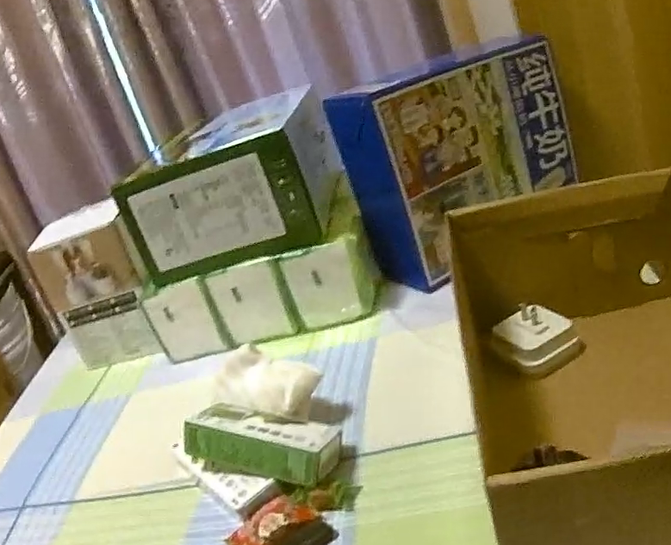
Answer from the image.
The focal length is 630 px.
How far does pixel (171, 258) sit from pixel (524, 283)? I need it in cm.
Around 36.7 centimeters.

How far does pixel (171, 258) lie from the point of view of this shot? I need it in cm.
Around 68.8 centimeters.

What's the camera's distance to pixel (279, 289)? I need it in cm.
Around 68.8 centimeters.

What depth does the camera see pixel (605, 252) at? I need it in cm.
Around 54.0 centimeters.

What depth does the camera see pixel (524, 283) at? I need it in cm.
Around 56.4 centimeters.

